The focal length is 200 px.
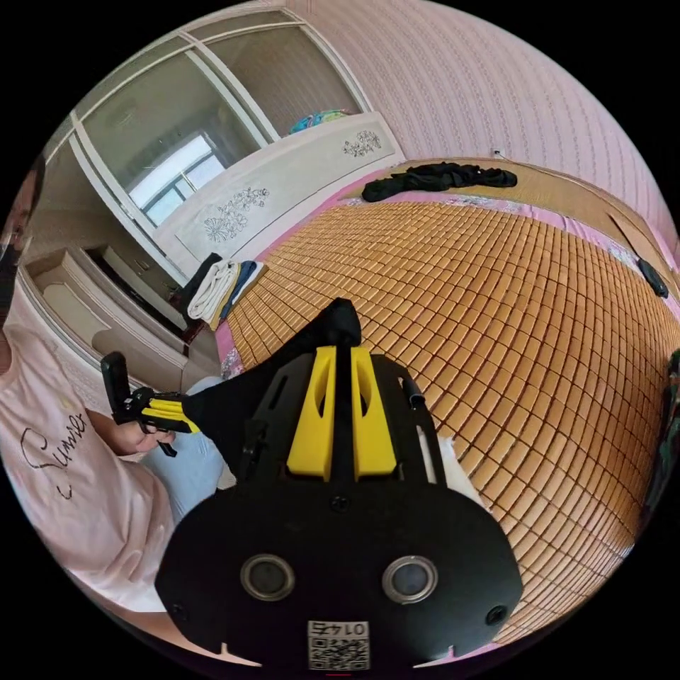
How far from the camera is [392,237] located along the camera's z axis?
464 millimetres

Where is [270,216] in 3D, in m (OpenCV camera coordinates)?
(-0.363, -0.674, 0.861)

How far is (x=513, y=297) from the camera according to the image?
9.49 inches

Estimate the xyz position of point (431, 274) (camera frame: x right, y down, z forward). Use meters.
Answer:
(0.172, -0.138, 0.341)

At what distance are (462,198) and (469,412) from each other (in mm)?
661

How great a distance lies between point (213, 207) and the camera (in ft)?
2.26

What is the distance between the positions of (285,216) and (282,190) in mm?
144

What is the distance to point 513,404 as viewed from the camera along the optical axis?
0.586 ft

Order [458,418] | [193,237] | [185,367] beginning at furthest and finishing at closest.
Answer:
[185,367] → [193,237] → [458,418]

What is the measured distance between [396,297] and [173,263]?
3.375ft

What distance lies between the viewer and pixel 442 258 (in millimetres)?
354

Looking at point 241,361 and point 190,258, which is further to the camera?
point 190,258

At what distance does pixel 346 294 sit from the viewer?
1.371 feet

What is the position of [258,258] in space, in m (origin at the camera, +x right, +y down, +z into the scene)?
(-0.411, -0.438, 0.878)

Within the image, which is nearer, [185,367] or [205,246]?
[205,246]

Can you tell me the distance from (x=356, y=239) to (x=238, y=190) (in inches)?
28.48

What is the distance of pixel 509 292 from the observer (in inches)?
9.78

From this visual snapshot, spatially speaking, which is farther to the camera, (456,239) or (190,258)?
(190,258)

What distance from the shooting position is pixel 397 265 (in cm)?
39.5

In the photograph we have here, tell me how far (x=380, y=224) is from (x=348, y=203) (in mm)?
431

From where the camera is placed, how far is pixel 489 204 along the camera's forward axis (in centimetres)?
39.5

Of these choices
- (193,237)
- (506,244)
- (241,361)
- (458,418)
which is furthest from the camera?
(193,237)

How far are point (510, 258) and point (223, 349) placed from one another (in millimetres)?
763
